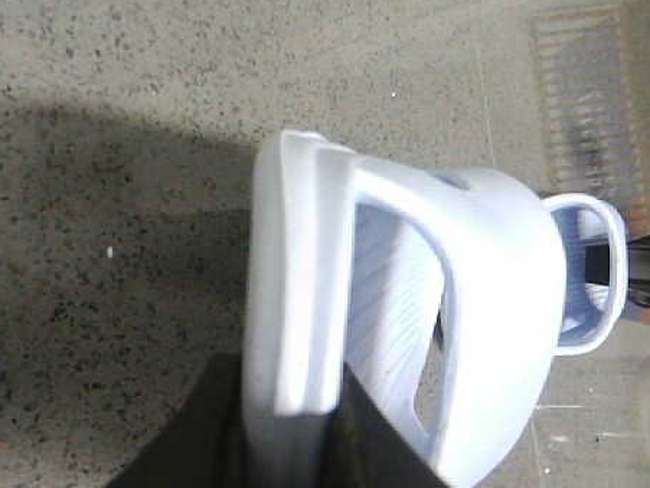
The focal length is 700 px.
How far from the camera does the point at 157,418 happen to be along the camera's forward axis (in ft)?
0.72

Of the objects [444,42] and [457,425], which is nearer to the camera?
[457,425]

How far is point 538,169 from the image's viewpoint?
0.52 m

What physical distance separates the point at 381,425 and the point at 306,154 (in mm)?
49

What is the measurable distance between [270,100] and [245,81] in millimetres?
15

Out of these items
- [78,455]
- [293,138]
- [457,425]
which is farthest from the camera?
[78,455]

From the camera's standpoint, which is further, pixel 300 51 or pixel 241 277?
pixel 300 51

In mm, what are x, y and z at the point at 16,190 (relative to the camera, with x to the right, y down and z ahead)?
(-85, -15, 191)

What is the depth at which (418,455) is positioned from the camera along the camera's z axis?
8.9cm

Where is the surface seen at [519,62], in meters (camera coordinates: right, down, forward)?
(0.138, -0.130, 0.517)

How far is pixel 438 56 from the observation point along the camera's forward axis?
41.4 centimetres

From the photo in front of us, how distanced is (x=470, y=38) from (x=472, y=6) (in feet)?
0.08

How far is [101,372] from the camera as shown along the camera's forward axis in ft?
0.68

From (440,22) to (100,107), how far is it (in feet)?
0.85

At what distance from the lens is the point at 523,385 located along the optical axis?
199 millimetres

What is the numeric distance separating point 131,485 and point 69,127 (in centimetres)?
15.6

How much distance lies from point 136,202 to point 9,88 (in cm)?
5.0

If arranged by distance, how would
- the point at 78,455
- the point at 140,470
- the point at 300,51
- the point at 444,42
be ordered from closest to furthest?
the point at 140,470
the point at 78,455
the point at 300,51
the point at 444,42

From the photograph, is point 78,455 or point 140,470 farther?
point 78,455

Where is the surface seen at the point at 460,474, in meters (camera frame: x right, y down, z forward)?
(0.035, 0.059, 0.184)

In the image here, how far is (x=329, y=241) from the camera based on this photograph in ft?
0.36

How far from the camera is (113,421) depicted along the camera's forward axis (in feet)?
0.68

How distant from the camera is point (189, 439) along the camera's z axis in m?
0.09
